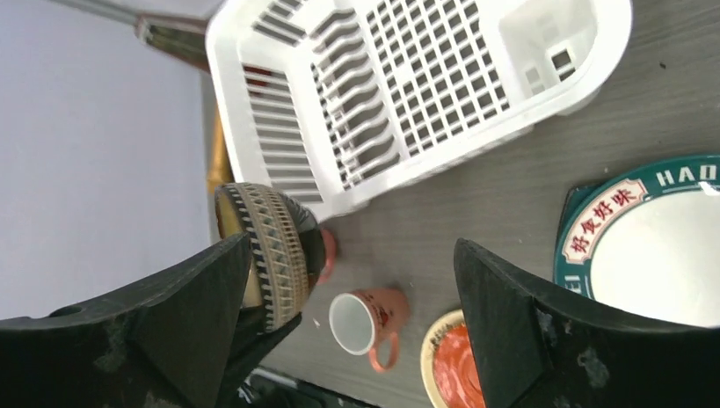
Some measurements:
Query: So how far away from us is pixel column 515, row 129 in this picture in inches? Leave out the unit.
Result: 10.0
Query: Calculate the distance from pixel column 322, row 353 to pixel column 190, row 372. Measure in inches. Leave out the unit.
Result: 20.9
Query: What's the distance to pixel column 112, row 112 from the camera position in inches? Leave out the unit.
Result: 30.0
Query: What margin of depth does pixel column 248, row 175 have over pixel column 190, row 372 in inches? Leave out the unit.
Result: 14.7
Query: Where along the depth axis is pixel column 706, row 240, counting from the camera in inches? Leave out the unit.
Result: 11.3
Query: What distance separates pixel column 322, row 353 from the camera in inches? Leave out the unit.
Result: 23.4
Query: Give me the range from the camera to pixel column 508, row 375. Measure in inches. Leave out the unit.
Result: 3.8
